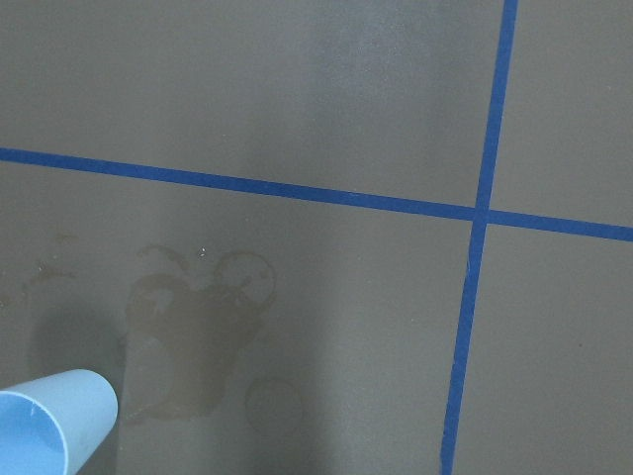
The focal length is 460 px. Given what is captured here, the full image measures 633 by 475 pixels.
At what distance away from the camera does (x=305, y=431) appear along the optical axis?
0.339 metres

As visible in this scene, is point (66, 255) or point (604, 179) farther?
point (66, 255)

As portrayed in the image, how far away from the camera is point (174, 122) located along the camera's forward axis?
0.342 metres

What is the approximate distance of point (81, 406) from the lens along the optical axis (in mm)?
298

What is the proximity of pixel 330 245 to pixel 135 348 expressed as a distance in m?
0.168

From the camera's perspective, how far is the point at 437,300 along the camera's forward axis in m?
0.333

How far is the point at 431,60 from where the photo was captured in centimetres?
33.2

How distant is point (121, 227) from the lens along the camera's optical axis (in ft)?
1.133

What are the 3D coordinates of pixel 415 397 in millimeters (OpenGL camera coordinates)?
(73, -119, -335)

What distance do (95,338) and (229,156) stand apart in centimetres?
17.3

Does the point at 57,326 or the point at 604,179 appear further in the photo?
the point at 57,326

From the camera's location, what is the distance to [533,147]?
32.8cm

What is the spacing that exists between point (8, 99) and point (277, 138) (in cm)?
21.1

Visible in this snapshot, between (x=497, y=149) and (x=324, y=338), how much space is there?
18.6cm

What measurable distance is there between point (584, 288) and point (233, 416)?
10.74 inches

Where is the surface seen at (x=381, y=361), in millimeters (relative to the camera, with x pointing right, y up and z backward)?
(48, -93, -336)

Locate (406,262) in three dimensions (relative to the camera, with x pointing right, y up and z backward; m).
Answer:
(0.065, -0.020, -0.334)

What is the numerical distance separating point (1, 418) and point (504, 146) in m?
0.400

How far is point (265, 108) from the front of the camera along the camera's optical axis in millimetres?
339

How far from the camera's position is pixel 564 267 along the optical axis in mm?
328
